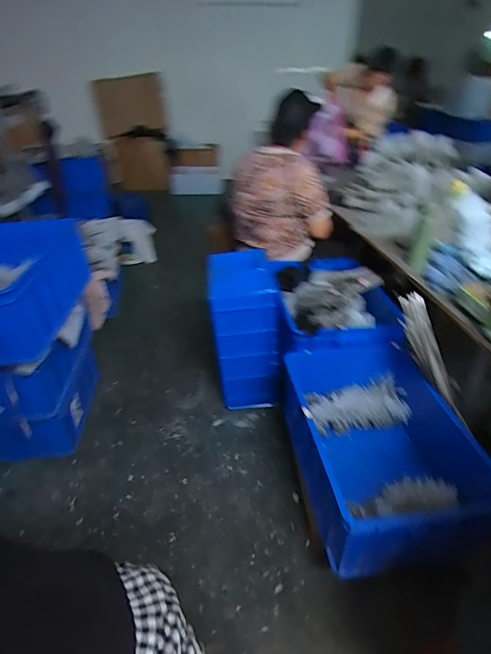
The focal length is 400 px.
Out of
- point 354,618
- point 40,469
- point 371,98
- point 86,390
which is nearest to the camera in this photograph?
point 354,618

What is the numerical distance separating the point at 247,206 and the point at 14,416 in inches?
44.88

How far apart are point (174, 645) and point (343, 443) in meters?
1.033

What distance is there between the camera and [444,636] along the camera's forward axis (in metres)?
0.949

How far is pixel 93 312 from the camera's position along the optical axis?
203.0cm

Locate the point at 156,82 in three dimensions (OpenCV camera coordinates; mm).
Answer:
(-480, -1326, 2156)

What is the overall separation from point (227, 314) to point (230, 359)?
7.76 inches

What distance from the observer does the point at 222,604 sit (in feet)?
3.567

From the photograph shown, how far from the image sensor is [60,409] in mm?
1336

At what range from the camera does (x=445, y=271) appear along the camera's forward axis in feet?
4.198

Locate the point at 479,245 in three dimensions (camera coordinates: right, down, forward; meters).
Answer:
(0.736, -0.258, 1.253)

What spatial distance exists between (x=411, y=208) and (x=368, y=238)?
30.1 cm

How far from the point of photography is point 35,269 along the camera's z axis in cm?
111.6

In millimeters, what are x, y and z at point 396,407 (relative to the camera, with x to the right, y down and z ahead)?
(485, 258, 1279)

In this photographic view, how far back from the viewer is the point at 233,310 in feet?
4.680

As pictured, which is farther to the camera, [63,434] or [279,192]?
[279,192]

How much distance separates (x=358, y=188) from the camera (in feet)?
5.899

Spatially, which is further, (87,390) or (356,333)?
(87,390)

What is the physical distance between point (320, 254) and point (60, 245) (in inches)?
39.03

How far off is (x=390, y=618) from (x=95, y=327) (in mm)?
1729

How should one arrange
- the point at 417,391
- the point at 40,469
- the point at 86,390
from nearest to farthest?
the point at 417,391 → the point at 40,469 → the point at 86,390

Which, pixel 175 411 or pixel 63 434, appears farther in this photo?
pixel 175 411

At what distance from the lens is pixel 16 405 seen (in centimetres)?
124.0
